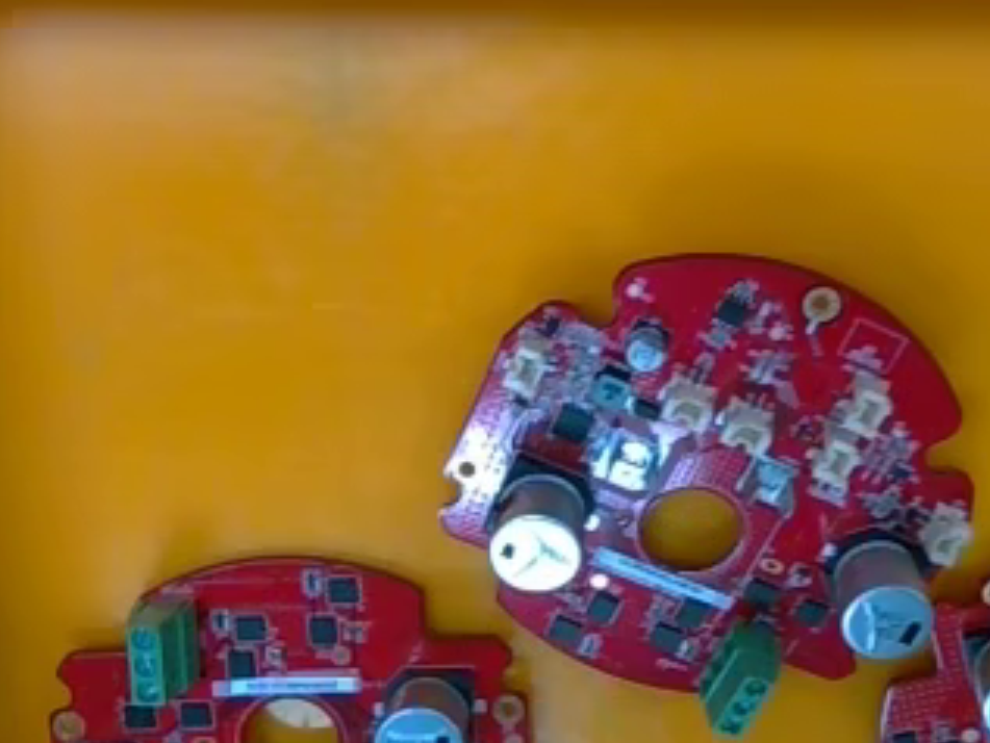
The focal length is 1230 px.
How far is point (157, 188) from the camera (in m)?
0.209
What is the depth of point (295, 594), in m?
0.233
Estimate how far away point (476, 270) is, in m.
0.216
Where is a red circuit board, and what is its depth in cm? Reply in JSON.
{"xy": [341, 638], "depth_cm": 23.5}
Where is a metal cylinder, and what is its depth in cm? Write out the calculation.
Location: (882, 604)
Endpoints: (866, 540), (895, 658)
Apparent size = sqrt((895 - 866)**2 + (658 - 540)**2) = 122 px
Physical size ~ 2.2 cm
Depth = focal length * physical size / apparent size = 1230 * 2.2 / 122 = 22.2 cm
